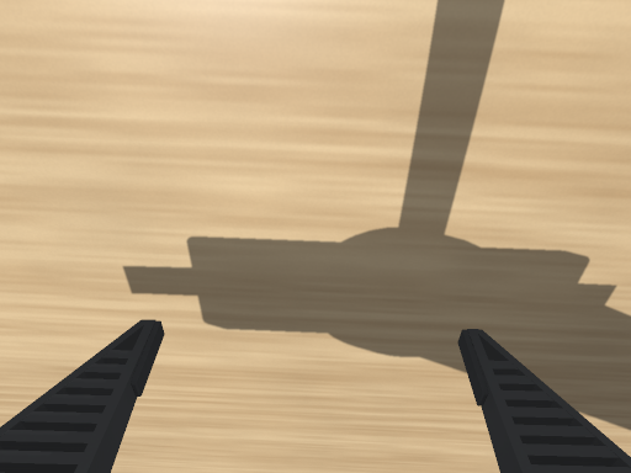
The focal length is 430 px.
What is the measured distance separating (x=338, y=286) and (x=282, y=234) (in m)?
0.029

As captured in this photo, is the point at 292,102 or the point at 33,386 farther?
the point at 33,386

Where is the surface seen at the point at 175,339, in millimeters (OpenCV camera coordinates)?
(-56, 41, 173)

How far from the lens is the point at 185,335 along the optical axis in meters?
0.172

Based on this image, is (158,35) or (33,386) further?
(33,386)

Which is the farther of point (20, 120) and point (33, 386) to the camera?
point (33, 386)

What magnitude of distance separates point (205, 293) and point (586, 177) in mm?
127

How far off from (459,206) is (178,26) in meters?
0.090

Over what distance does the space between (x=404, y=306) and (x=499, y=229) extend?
4.3 centimetres

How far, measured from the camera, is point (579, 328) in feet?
0.530

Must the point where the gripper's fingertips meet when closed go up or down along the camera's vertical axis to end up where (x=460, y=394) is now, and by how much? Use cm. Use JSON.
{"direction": "down", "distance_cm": 4.1}

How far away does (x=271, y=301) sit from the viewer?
15.8 cm

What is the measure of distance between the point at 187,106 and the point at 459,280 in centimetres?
10.2

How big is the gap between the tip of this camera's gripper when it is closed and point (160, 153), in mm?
67

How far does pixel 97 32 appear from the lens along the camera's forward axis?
0.339 ft

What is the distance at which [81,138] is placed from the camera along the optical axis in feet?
0.395

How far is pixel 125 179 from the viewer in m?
0.128

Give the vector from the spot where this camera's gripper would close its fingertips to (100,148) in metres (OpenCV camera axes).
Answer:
(-0.059, -0.053, -0.007)

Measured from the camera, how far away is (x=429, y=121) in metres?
0.114

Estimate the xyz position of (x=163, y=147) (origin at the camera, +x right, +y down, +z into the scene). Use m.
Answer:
(-0.043, -0.025, 0.121)

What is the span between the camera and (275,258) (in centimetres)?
14.5

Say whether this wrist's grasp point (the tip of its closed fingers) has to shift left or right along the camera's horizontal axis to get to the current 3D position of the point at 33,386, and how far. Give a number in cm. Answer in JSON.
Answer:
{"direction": "left", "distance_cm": 12.7}

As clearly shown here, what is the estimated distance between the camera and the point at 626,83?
4.20 inches

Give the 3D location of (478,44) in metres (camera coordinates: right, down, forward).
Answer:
(0.039, -0.045, 0.102)

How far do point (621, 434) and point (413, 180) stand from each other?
0.591ft
